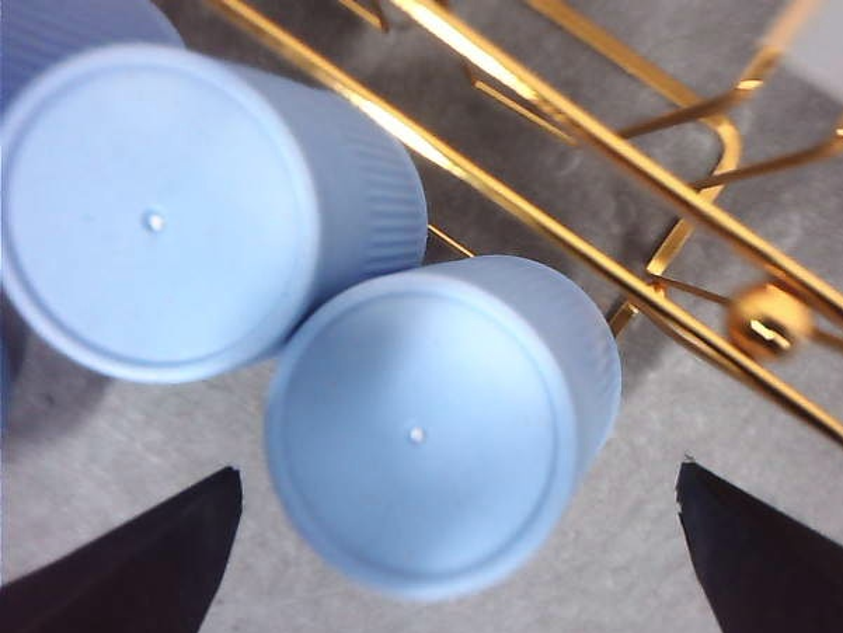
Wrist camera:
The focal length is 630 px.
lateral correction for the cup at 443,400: Left by 4 mm.
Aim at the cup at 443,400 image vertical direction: Up.
